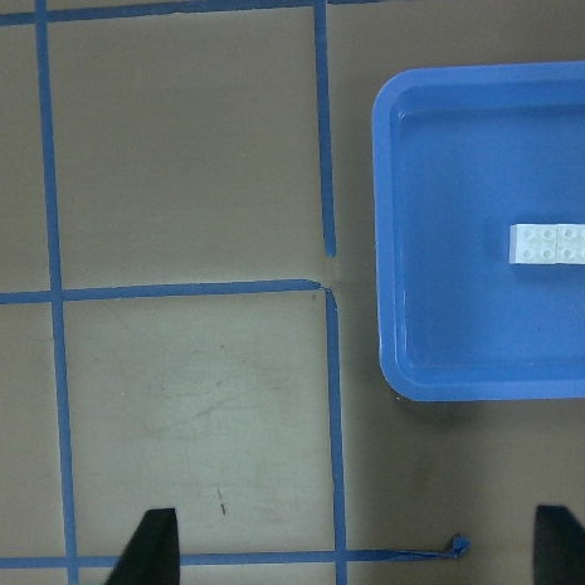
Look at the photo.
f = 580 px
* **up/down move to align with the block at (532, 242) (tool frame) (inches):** up: 3
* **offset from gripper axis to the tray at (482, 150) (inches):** right: 5, then up: 6
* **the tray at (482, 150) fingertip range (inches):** 16
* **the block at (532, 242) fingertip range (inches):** 15
